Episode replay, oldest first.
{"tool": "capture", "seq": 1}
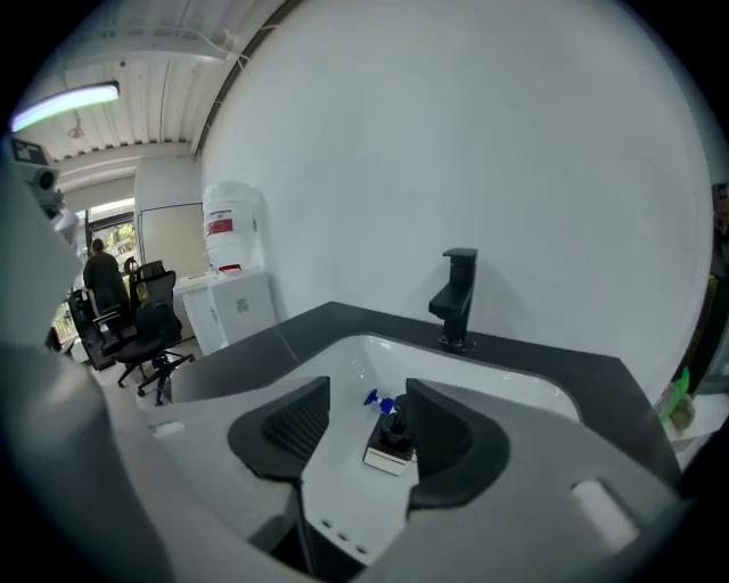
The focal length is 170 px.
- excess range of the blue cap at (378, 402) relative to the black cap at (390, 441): 13 cm
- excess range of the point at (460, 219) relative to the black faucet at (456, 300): 10 cm
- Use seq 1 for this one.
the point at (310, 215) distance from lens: 54 cm
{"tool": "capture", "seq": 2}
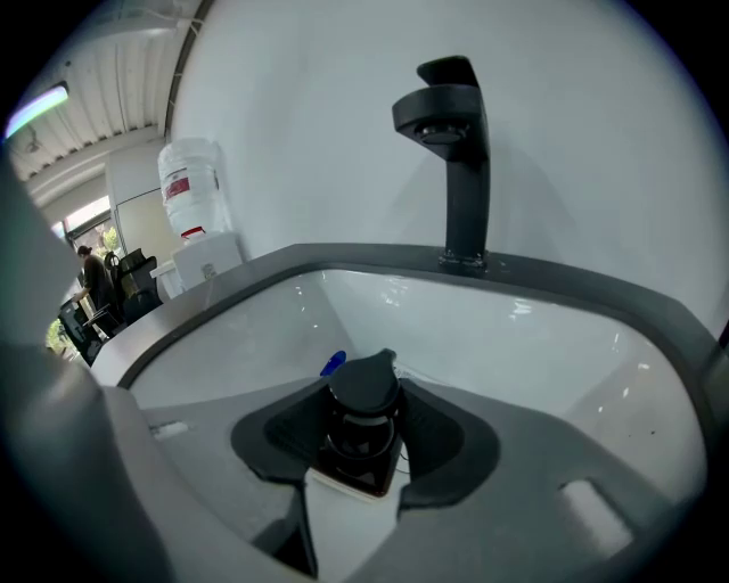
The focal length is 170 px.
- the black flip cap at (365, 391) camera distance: 9 cm
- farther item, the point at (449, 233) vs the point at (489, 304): the point at (449, 233)
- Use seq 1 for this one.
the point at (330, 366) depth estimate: 32 cm
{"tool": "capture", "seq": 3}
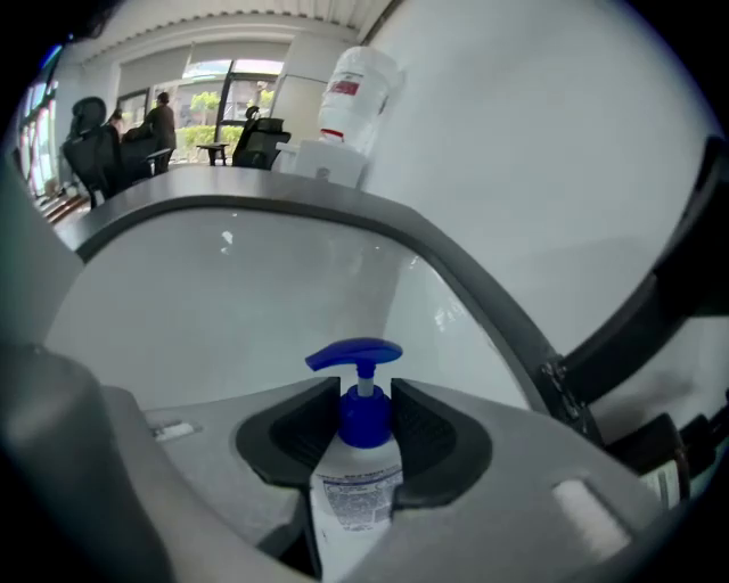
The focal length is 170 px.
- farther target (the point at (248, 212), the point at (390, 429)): the point at (248, 212)
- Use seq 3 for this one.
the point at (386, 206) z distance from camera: 27 cm
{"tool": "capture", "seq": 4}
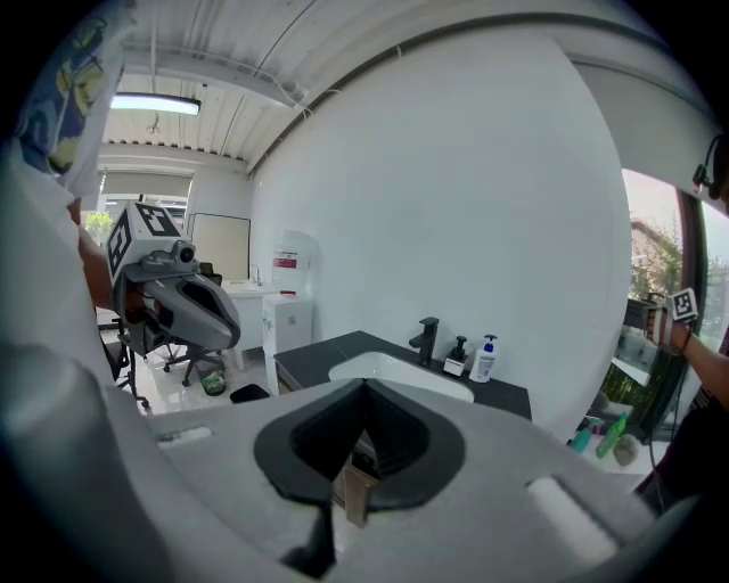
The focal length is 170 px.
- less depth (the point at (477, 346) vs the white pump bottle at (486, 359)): the white pump bottle at (486, 359)
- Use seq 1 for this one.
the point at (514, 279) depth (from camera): 27 cm
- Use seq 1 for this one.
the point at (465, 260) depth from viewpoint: 24 cm
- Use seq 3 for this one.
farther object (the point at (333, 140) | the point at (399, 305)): the point at (333, 140)
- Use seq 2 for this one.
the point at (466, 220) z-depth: 14 cm
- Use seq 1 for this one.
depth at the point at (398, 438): 19 cm
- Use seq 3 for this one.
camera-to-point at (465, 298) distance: 14 cm
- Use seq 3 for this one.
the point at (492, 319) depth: 12 cm
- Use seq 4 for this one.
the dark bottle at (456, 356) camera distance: 53 cm
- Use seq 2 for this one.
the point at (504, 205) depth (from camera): 17 cm
